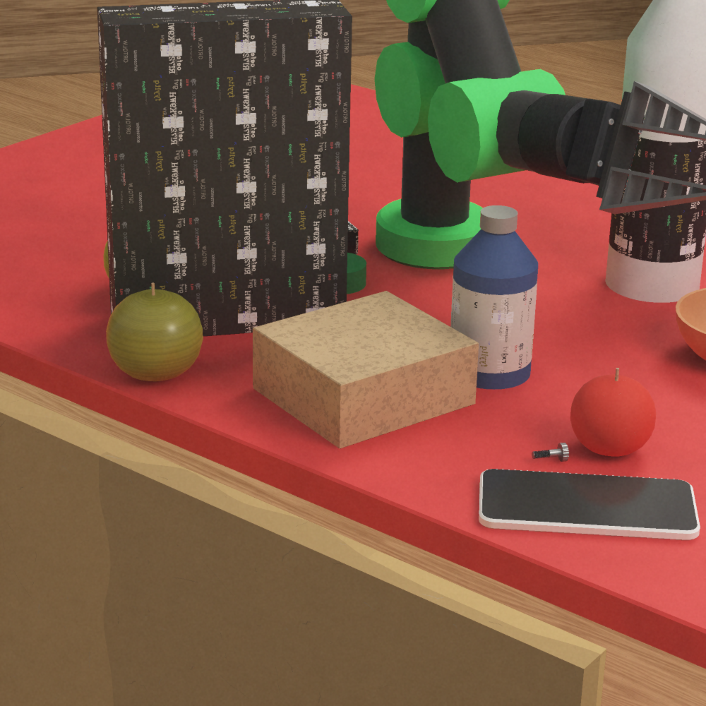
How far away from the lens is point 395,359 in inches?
53.28

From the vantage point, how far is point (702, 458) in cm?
133.6

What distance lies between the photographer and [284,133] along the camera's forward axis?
4.754 feet

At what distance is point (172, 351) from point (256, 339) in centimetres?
6.8

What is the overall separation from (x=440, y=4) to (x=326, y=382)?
1.328 ft

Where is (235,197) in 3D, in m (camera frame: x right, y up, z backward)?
(-0.099, 0.131, -1.464)

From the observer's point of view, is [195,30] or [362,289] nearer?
[195,30]

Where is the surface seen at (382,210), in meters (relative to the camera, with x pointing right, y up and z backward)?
(0.029, 0.140, -1.700)

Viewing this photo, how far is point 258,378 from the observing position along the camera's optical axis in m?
1.415

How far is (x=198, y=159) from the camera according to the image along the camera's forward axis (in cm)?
144.2

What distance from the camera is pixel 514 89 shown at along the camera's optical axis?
1.489 meters

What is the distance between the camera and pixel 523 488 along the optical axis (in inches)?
50.10

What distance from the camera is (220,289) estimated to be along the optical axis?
1498 mm

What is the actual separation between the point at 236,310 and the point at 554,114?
324mm

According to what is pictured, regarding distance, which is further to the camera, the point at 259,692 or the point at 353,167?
the point at 353,167

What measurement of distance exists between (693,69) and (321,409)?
45.9 centimetres

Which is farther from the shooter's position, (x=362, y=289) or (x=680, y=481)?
(x=362, y=289)
